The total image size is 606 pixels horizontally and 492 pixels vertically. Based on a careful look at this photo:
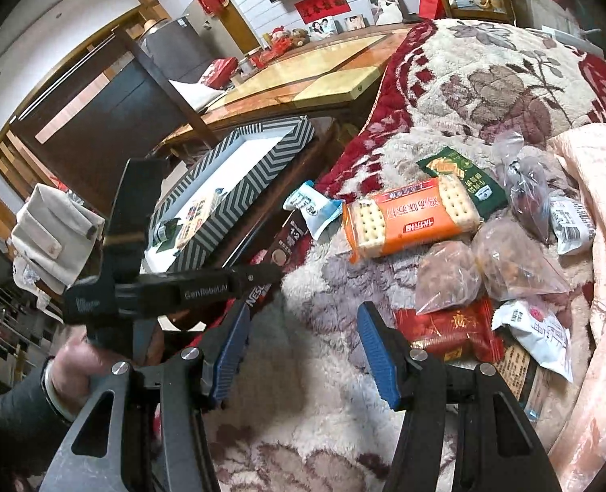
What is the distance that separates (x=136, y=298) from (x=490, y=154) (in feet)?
1.117

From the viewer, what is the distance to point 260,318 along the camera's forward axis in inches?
8.82

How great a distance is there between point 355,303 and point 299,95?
20.71 inches

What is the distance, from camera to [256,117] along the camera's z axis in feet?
2.102

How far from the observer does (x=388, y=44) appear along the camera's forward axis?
23.03 inches

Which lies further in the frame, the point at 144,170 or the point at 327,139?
the point at 327,139

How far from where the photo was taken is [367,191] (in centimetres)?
25.3

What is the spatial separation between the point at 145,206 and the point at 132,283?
46 mm

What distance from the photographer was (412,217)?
18.6cm

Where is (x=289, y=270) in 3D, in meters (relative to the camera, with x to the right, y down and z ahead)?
(-0.012, 0.023, 0.234)

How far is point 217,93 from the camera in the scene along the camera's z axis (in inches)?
48.40

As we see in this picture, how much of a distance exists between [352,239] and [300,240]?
69mm

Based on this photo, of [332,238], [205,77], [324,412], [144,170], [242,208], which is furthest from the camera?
[205,77]

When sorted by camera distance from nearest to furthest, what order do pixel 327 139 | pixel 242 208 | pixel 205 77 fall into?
pixel 242 208
pixel 327 139
pixel 205 77

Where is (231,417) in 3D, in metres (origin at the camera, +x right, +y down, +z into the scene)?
(-0.063, 0.149, 0.172)

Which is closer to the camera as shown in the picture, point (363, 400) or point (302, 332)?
point (363, 400)

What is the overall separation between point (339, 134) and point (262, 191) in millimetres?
167

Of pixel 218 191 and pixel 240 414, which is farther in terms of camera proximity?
pixel 218 191

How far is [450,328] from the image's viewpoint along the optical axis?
0.119 meters

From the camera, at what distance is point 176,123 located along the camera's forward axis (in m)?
0.511

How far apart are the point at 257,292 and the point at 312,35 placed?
2.270 metres

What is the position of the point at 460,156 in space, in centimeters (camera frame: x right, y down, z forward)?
(16.8, -9.6, 21.4)

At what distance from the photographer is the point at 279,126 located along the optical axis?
1.310ft
